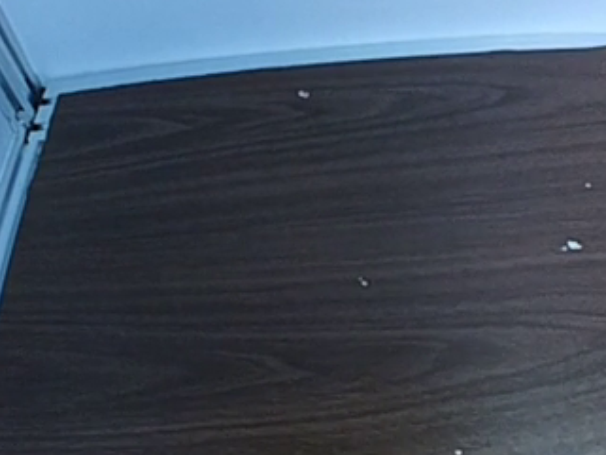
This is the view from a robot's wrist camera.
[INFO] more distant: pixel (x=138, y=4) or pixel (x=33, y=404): pixel (x=138, y=4)
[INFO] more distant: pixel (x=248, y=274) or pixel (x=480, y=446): pixel (x=248, y=274)
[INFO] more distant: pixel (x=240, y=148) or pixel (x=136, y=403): pixel (x=240, y=148)
